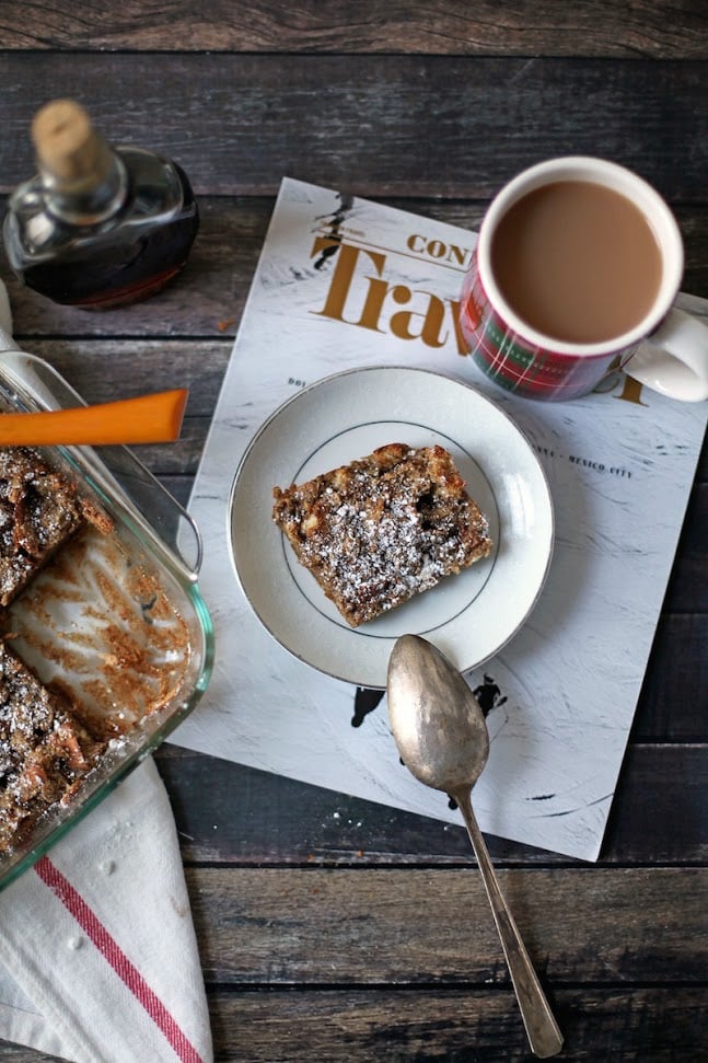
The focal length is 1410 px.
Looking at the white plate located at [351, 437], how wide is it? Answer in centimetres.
Roughly 15 centimetres

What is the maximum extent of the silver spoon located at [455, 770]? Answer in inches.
Roughly 8 inches

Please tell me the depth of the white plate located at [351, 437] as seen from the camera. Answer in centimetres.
Roughly 67 centimetres

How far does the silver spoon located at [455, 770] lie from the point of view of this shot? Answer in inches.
Roughly 26 inches

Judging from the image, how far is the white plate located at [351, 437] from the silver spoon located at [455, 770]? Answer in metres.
Roughly 0.16 metres

